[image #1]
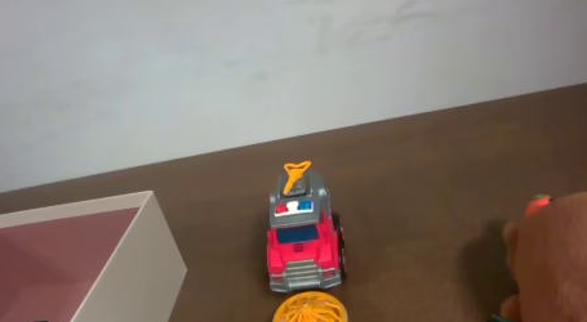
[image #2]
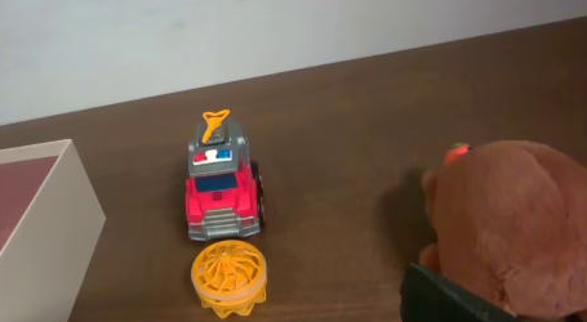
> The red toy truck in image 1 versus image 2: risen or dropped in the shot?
Dropped
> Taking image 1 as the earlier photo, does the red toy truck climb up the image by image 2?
Yes
